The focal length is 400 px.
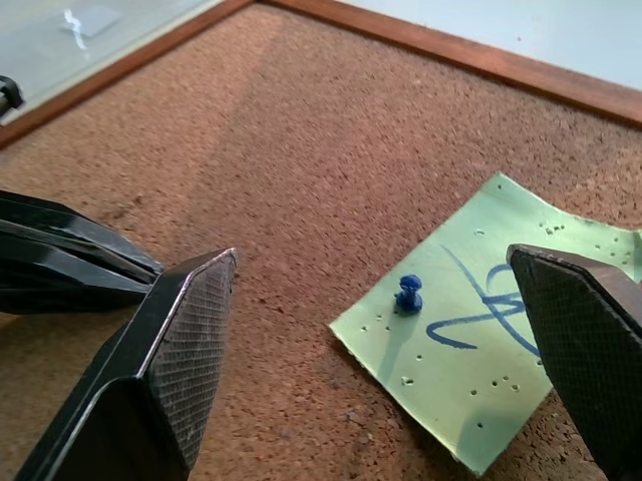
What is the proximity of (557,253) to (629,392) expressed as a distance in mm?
35

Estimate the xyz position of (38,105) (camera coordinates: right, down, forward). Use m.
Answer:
(-0.160, -0.078, 0.225)

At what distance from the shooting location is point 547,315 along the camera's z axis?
0.09 meters

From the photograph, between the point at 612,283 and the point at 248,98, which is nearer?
the point at 612,283

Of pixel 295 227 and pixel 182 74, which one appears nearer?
pixel 295 227

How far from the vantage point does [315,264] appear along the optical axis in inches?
5.21

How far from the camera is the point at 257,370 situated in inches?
4.49

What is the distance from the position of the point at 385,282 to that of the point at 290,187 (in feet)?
0.18

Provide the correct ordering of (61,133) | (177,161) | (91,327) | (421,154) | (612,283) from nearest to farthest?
(612,283) < (91,327) < (421,154) < (177,161) < (61,133)

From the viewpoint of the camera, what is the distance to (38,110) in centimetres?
21.9

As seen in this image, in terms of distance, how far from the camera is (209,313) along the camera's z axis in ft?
0.28

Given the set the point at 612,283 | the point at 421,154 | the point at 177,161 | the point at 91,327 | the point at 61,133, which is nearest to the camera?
the point at 612,283

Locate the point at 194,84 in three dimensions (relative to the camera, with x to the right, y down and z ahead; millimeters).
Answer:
(-65, -83, 209)

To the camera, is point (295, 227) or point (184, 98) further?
point (184, 98)

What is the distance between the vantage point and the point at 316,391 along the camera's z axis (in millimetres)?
108

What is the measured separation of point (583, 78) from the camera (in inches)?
6.29

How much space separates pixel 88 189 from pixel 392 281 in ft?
0.45

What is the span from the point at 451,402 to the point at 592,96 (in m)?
0.13

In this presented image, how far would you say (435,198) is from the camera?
14.0 cm

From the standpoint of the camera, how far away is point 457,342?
110 millimetres

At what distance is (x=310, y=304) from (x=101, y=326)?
70 mm

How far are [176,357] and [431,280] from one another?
0.269 ft

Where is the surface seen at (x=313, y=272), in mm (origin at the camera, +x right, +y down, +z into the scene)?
(-1, 11, 131)
